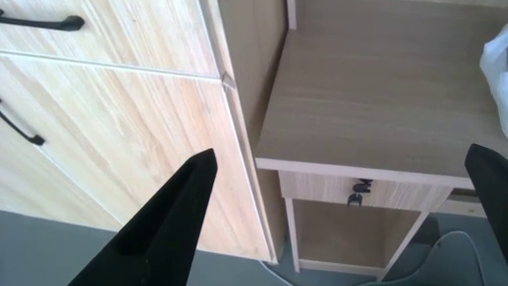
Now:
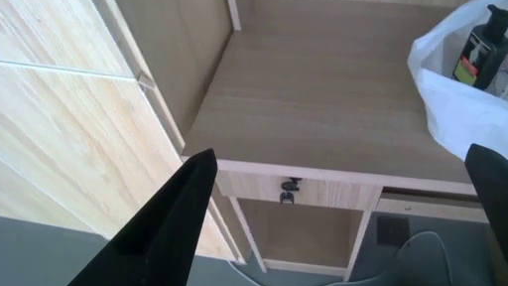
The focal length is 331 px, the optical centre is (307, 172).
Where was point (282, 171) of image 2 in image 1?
[353, 172]
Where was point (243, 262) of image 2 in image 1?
[276, 262]
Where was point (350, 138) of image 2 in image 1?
[423, 140]
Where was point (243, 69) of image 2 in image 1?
[304, 69]
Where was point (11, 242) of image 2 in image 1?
[40, 242]
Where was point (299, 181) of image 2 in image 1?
[370, 182]
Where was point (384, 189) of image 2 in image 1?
[454, 190]
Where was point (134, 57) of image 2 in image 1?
[221, 57]
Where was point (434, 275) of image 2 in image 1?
[467, 275]
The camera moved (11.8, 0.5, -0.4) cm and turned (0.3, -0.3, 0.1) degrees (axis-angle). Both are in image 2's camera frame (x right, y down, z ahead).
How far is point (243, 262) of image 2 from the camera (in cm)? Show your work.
Match in image 1: (276, 262)
Lens distortion: small
Without the rotation = (276, 262) rotated by (-0.3, 0.3, -0.1) degrees = (278, 264)
Shift in x = 278 - 243 = 35 px
Pixels from centre = 278 - 307 = -29 px
Depth = (focal length * move right - pixels from centre * move ahead) / shift = (331 * 11.8 - (-29) * (-0.4)) / 35 = (3905.8 - 11.6) / 35 = 3894.2 / 35 = 111.3 cm
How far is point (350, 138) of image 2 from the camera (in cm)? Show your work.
Match in image 1: (423, 140)
Lens distortion: small
Without the rotation = (423, 140) rotated by (-0.3, 0.3, -0.1) degrees = (425, 141)
Shift in x = 425 - 350 = 75 px
Pixels from centre = 425 - 307 = 118 px
Depth = (focal length * move right - pixels from centre * move ahead) / shift = (331 * 11.8 - 118 * (-0.4)) / 75 = (3905.8 - (-47.2)) / 75 = 3953 / 75 = 52.7 cm
